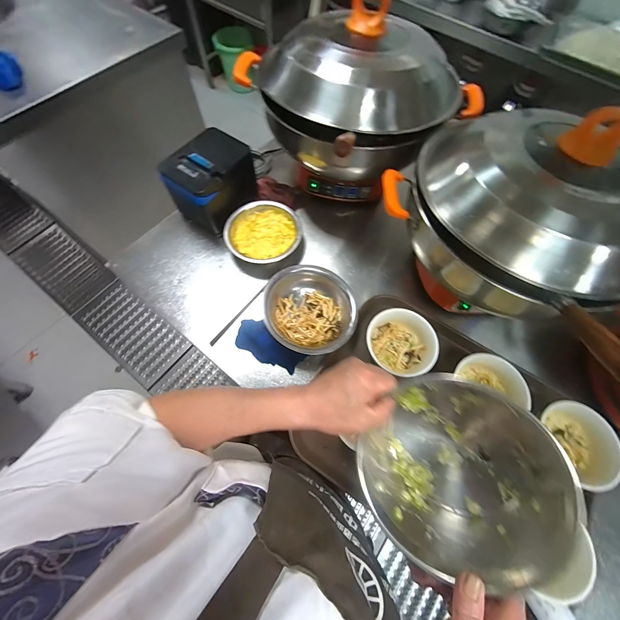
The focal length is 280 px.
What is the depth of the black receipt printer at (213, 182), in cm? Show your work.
Edges: (164, 159), (220, 235)
Physical size ~ 22.4 cm
Size in the image = sqrt((220 - 164)**2 + (235 - 159)**2) = 94 px
Depth = focal length * physical size / size in the image = 280 * 22.4 / 94 = 66.7 cm
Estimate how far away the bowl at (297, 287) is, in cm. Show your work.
Edges: (263, 310), (357, 310)
Physical size ~ 19.2 cm
Size in the image = 357 - 263 = 94 px
Depth = focal length * physical size / size in the image = 280 * 19.2 / 94 = 57.2 cm
